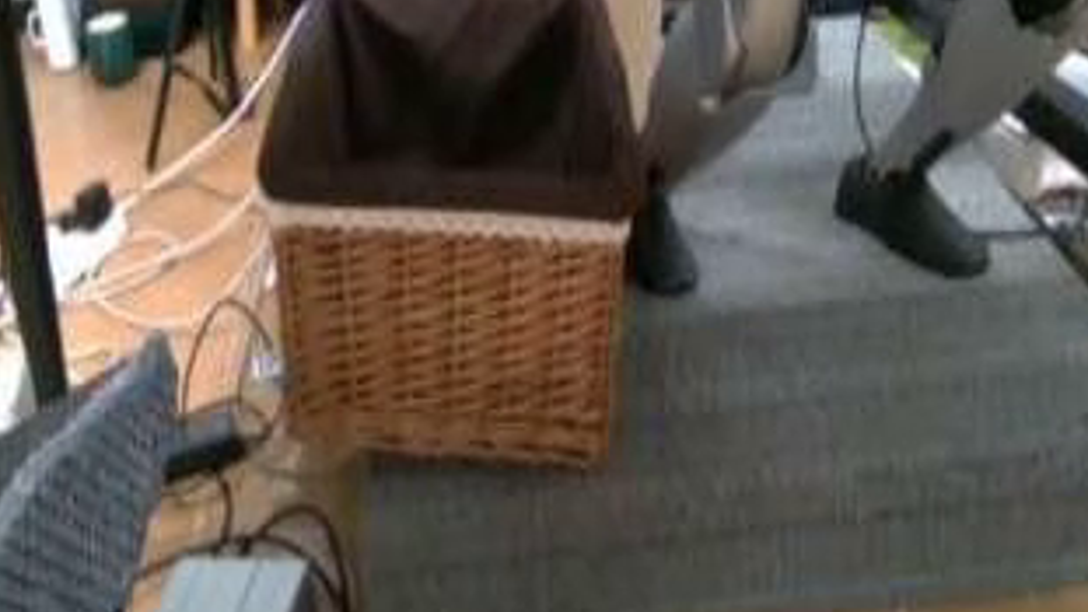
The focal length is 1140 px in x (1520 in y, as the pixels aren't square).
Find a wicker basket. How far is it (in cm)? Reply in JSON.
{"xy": [449, 330], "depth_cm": 96.9}
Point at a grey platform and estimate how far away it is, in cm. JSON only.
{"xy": [851, 435], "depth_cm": 103.3}
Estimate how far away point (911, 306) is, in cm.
118.6
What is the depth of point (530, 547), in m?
0.99
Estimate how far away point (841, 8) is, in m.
1.92
